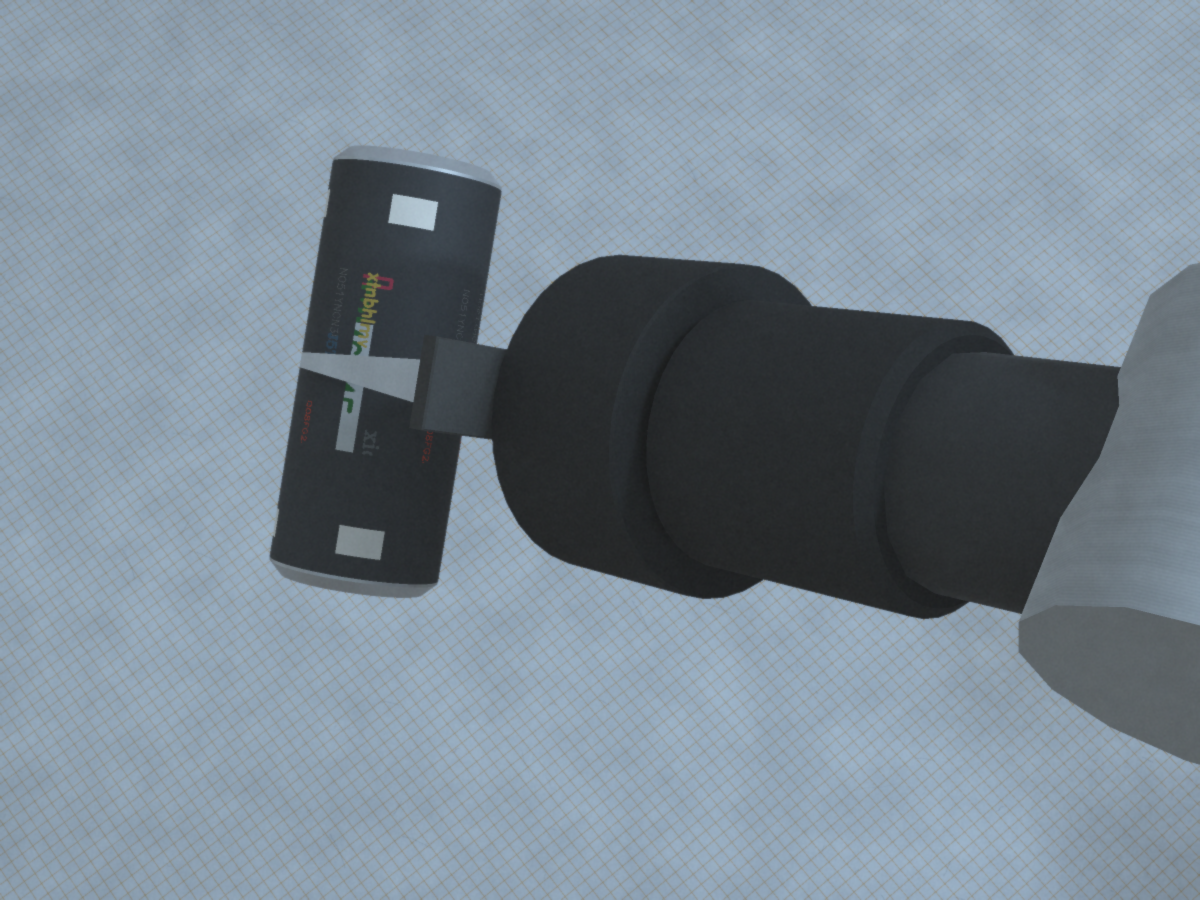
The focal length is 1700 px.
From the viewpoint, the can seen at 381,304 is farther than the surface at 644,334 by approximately 10.6 centimetres.
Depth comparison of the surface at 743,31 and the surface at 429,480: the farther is the surface at 743,31.
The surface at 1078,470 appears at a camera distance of 32.7 centimetres.
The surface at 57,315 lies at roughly 159.7 centimetres from the camera.
